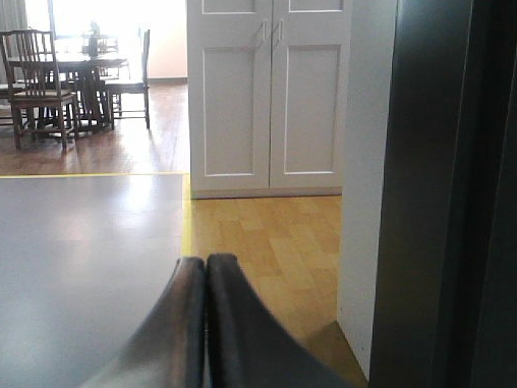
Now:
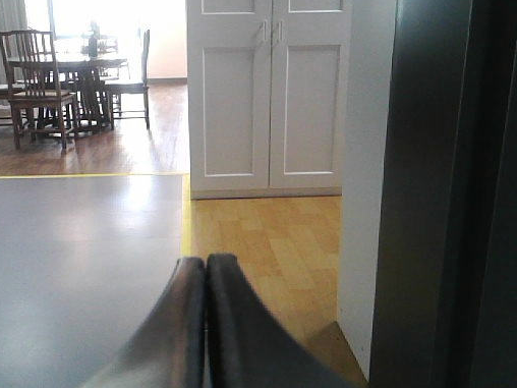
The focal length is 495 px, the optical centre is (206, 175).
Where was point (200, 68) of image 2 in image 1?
[201, 68]
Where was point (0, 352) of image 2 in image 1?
[0, 352]
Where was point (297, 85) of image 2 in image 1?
[297, 84]
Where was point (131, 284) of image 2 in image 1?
[131, 284]
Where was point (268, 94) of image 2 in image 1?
[268, 93]
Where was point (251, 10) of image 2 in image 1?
[252, 10]
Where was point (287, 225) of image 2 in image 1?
[287, 225]
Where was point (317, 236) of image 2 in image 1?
[317, 236]
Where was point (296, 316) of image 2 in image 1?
[296, 316]
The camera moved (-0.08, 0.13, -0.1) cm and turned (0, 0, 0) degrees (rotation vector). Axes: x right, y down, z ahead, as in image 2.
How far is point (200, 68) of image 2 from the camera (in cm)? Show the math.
Match in image 1: (201, 68)
Lens distortion: small
With the camera's turn undone = (201, 68) rotated by (0, 0, 0) degrees = (201, 68)
Disparity in x = 201 - 200 = 1 px, too small to triangulate
Depth ≈ 250.3 cm
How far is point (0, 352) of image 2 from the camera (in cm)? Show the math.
Match in image 1: (0, 352)
Lens distortion: small
With the camera's turn undone = (0, 352) rotated by (0, 0, 0) degrees = (0, 352)
Disparity in x = 0 - 0 = 0 px, too small to triangulate
Depth ≈ 155.1 cm
